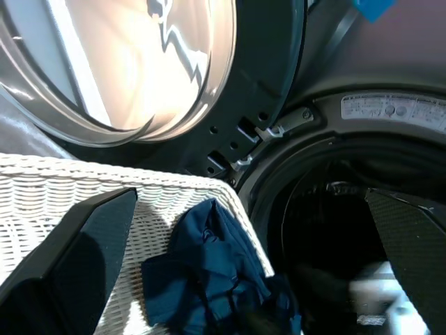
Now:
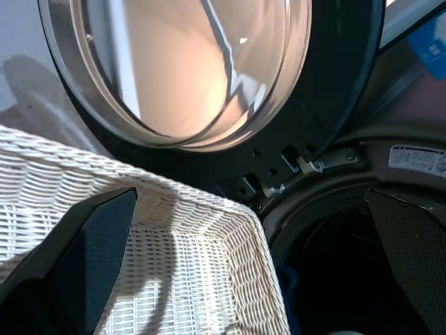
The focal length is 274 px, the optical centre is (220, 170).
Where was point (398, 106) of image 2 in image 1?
[341, 55]
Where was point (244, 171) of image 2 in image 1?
[206, 150]
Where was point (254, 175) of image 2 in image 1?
[217, 152]
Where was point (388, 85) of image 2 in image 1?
[328, 35]
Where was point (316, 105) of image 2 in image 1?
[258, 72]
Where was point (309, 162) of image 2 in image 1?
[267, 130]
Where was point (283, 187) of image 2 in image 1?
[251, 157]
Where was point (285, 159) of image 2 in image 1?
[242, 131]
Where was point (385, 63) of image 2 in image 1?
[321, 13]
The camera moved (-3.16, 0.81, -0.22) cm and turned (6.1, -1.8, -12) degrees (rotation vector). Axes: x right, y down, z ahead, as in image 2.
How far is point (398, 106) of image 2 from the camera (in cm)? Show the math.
Same point in image 1: (341, 55)
Lens distortion: small
With the camera's turn undone = (341, 55) rotated by (-6.1, 1.8, 12) degrees = (365, 114)
Disparity in x = 365 - 398 = -33 px
Pixels from centre = 365 - 220 = 145 px
Depth = (focal length × move right - pixels from centre × move ahead) / disparity = (274 × (-3.16) - 145 × (-0.22)) / (-33) = (-865.84 - (-31.9)) / (-33) = -833.94 / (-33) = 25.3 cm
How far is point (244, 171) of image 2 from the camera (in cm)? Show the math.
Same point in image 1: (206, 150)
Lens distortion: small
With the camera's turn undone = (206, 150) rotated by (-6.1, 1.8, 12) degrees = (216, 177)
Disparity in x = 216 - 244 = -28 px
Pixels from centre = 216 - 220 = -4 px
Depth = (focal length × move right - pixels from centre × move ahead) / disparity = (274 × (-3.16) - (-4) × (-0.22)) / (-28) = (-865.84 - 0.88) / (-28) = -866.72 / (-28) = 31.0 cm
